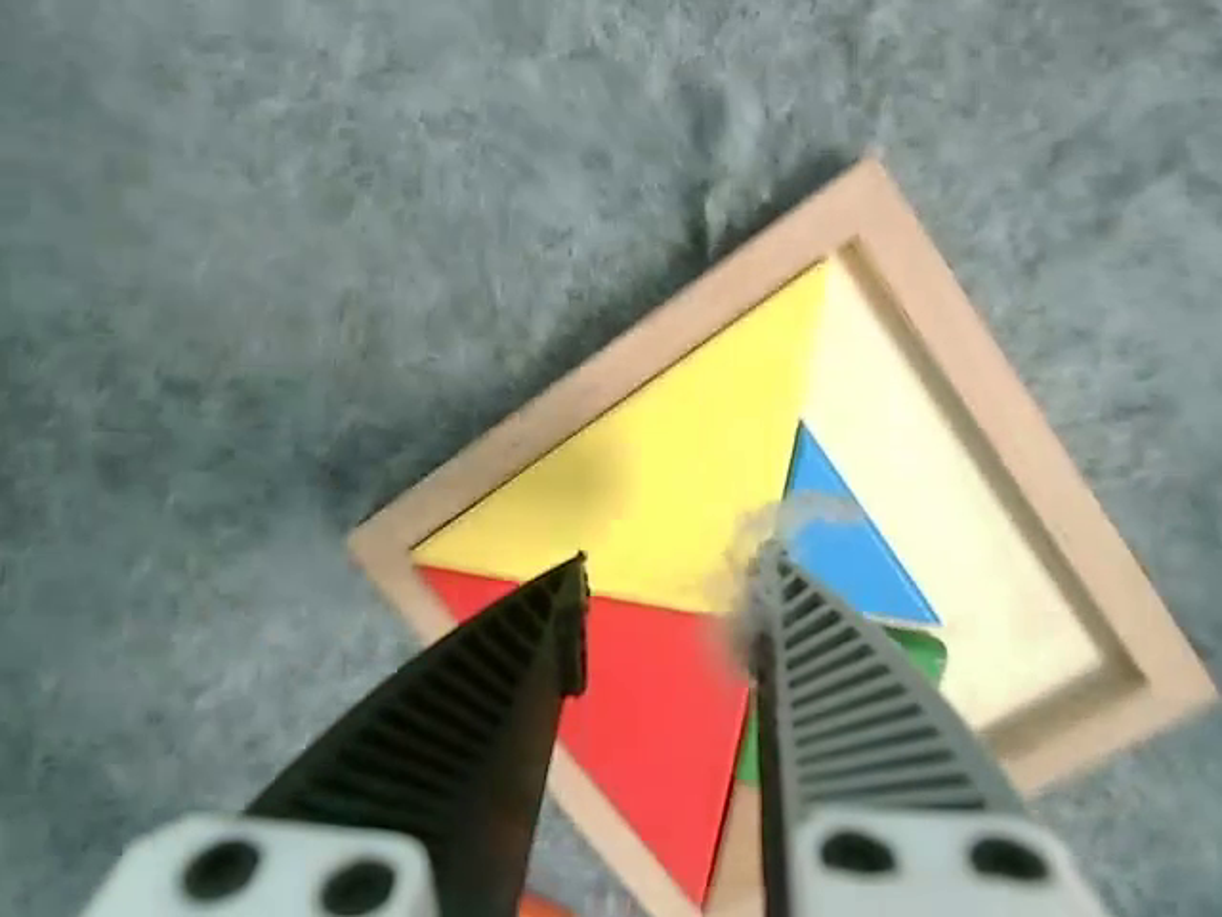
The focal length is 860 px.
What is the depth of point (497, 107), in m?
0.154
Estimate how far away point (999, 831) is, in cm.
7.4
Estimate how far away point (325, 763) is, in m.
0.088
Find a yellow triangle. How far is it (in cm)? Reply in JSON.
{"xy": [652, 491], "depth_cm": 16.2}
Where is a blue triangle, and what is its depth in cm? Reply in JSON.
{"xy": [846, 554], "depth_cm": 16.4}
